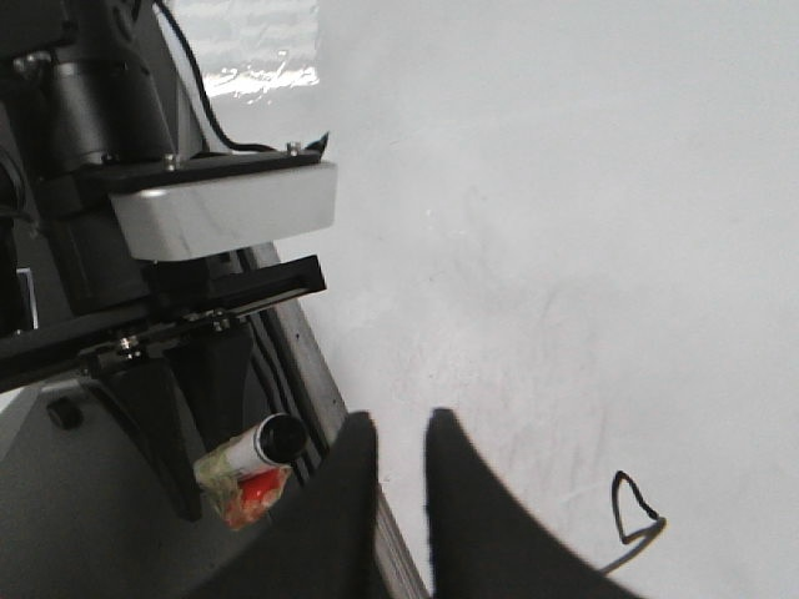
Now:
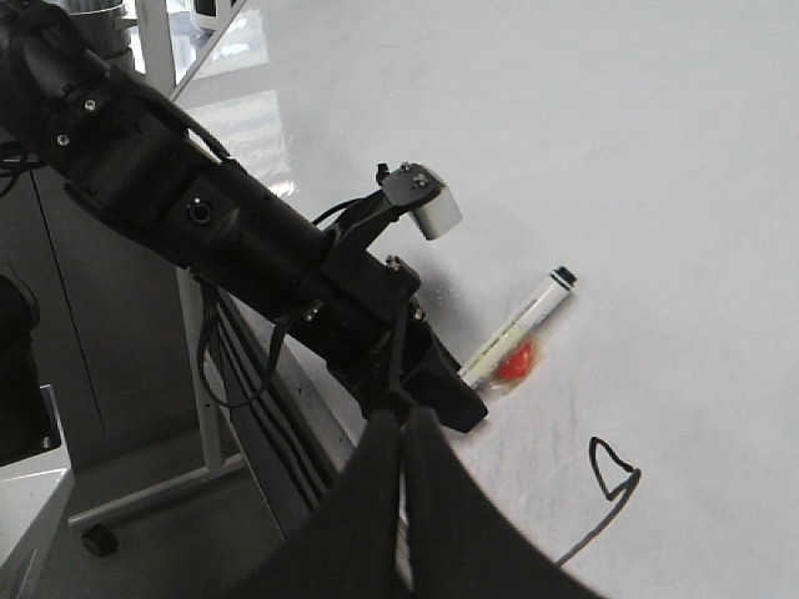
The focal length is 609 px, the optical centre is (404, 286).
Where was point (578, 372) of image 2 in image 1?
[616, 395]
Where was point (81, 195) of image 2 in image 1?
moved
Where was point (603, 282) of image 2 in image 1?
[666, 301]
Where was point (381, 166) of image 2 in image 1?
moved
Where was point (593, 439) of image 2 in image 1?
[619, 474]
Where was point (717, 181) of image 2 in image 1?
out of view
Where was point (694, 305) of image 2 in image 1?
[769, 353]
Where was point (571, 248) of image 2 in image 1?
[635, 253]
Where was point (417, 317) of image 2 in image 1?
moved
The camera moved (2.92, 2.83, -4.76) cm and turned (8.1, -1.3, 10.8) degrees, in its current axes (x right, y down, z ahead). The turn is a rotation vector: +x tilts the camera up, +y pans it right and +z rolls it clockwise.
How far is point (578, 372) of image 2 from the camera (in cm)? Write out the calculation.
Match in image 1: (616, 395)
Lens distortion: small
With the camera's turn undone = (616, 395) rotated by (-8.1, 1.3, -10.8) degrees = (664, 442)
Parallax in x = 664 − 578 = 86 px
Pixels from centre = 664 − 404 = 260 px
Depth = (focal length × move right − pixels from centre × move ahead) ÷ parallax = (609 × 2.92 − 260 × (-4.76)) ÷ 86 = (1778.28 − (-1237.6)) ÷ 86 = 3015.88 ÷ 86 = 35.1 cm
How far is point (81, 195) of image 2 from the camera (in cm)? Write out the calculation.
Match in image 1: it moved, so can't triangulate
Depth ≈ 27.8 cm
